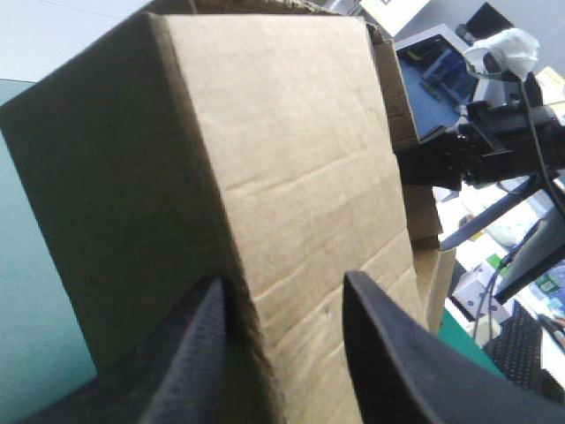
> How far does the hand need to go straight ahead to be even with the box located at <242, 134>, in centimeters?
2.0 centimeters
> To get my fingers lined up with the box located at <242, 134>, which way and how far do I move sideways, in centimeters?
left: 1.2 centimeters
